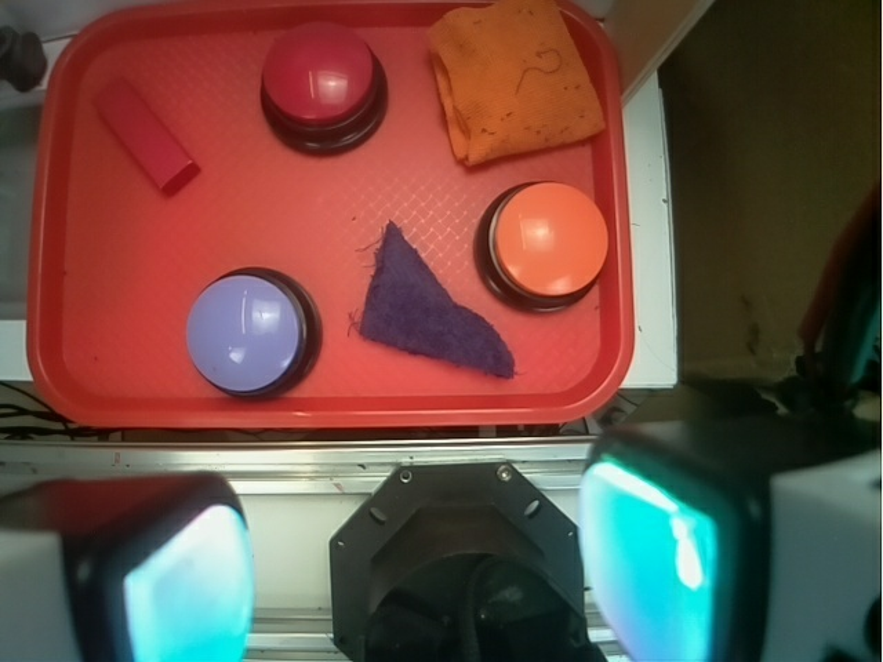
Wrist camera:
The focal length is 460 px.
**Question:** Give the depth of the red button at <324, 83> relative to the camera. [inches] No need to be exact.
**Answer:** about 11 in

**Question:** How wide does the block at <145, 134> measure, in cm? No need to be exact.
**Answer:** about 3 cm

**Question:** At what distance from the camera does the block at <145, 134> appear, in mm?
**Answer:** about 294 mm

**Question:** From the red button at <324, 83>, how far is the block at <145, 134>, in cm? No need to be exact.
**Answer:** about 13 cm

